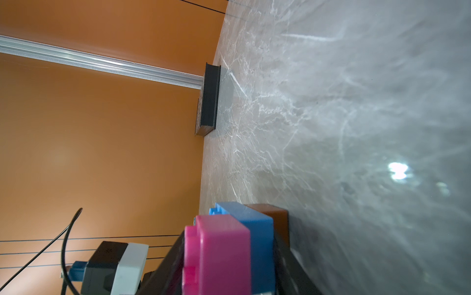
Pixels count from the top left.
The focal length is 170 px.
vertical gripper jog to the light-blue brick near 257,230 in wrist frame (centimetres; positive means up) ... 1.5
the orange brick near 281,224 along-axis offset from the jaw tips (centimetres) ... 1.0
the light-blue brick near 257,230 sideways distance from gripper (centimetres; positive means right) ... 1.3
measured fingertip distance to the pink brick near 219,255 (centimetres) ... 3.5
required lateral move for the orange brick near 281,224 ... right
